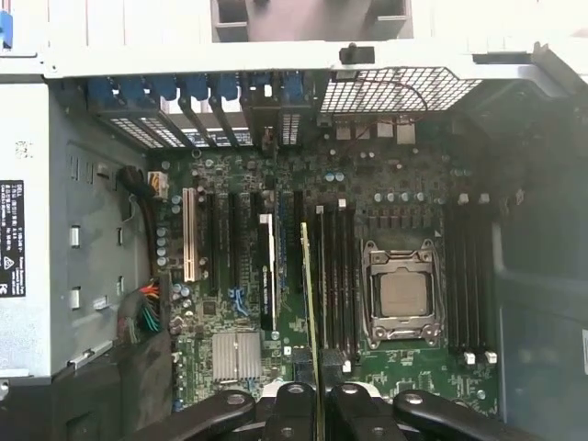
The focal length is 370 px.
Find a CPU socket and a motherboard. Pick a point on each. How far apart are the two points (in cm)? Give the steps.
CPU socket: pixel (401, 279), depth ≈ 34.2 cm
Motherboard: pixel (370, 197), depth ≈ 35.1 cm
Gap across the image ≈ 8.2 cm
Depth gap = 35.1 − 34.2 = 0.9 cm
Total distance = √(gap across the image² + depth gap²) = √(8.2² + 0.9²) = 8.2 cm
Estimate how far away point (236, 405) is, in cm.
9.6
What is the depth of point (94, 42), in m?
0.367
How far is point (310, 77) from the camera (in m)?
0.236
